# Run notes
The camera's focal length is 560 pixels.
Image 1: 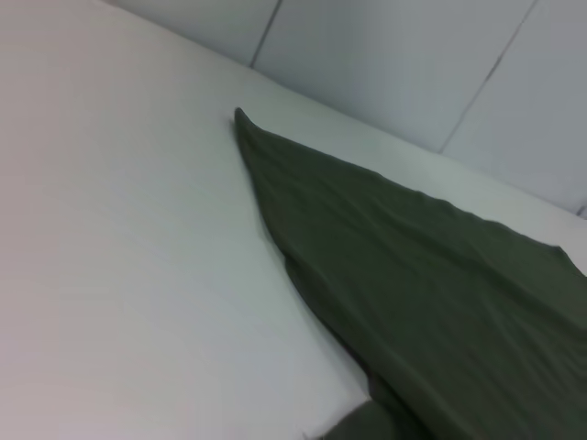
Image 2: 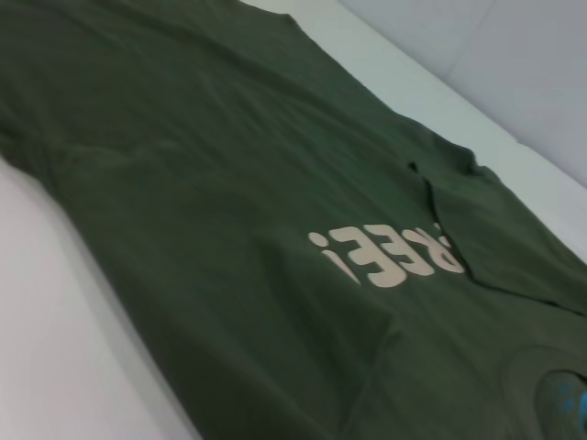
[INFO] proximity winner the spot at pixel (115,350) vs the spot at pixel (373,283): the spot at pixel (115,350)
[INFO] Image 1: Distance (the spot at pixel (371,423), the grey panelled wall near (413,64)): 80.4 cm
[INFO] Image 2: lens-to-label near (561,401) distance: 32.7 cm
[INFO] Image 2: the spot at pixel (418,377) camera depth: 28.8 cm
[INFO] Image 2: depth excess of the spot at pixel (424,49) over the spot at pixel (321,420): 81.8 cm
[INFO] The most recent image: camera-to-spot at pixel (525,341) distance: 36.8 cm
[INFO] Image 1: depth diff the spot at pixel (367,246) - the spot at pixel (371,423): 21.3 cm
